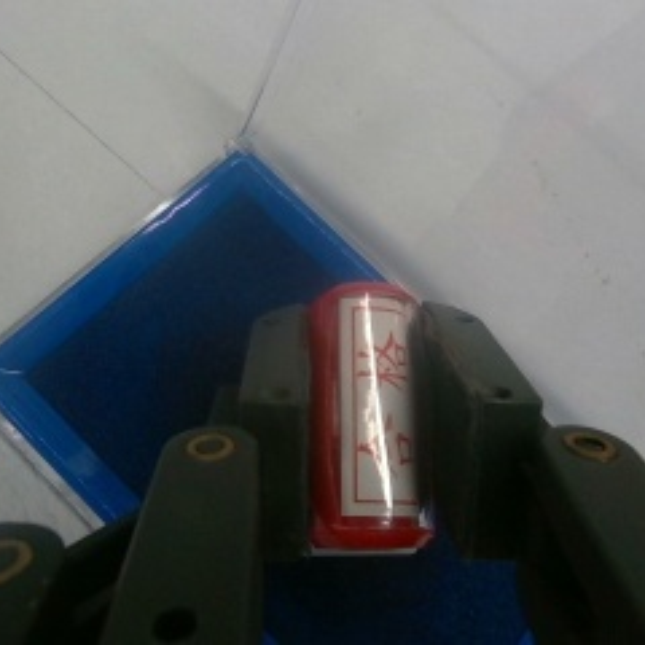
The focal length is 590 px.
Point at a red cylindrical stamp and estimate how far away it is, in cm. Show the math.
Location: (364, 442)
Endpoints: (368, 283), (372, 552)
Apparent size = sqrt((372 - 368)**2 + (552 - 283)**2) = 269 px
Physical size ~ 4.0 cm
Distance from the camera = focal length * physical size / apparent size = 590 * 4.0 / 269 = 8.8 cm
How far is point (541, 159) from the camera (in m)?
0.179
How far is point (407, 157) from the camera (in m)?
0.173
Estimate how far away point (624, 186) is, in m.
0.181
